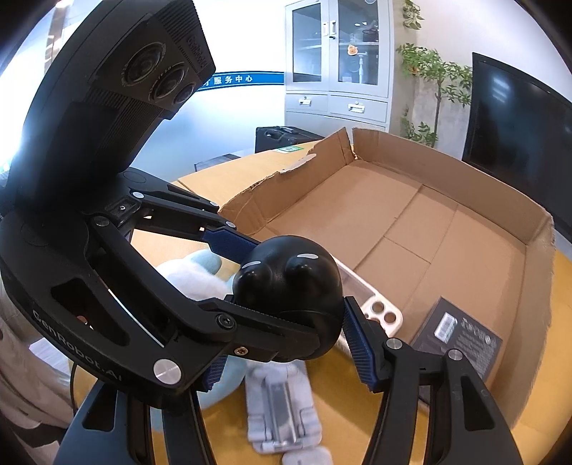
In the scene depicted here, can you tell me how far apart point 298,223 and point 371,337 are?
0.986ft

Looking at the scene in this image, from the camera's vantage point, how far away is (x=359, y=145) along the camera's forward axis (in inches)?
16.91

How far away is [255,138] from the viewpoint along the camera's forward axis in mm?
1493

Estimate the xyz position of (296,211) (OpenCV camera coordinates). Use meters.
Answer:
(0.018, -0.053, 0.391)

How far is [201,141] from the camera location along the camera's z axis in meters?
1.288

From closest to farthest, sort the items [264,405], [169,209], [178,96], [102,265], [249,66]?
[102,265], [178,96], [169,209], [264,405], [249,66]

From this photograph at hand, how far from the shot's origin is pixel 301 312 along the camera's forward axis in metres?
0.092

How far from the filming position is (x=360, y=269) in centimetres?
28.7

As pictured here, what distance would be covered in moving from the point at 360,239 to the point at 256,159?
22.49 inches

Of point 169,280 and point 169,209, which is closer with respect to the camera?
point 169,209

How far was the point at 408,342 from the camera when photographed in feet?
0.669

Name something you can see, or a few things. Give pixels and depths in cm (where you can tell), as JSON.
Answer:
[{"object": "box", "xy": [461, 336], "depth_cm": 15.3}, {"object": "grey folding stand", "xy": [279, 404], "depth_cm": 16.4}, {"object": "white earbud case", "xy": [307, 458]}]

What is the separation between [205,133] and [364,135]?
1.212m

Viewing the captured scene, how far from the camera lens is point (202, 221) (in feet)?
0.418

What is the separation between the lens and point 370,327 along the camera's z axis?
8.4 cm

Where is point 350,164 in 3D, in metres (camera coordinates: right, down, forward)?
(0.142, -0.168, 0.452)

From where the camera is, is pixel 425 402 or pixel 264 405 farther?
pixel 264 405

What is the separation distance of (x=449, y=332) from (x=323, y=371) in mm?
141
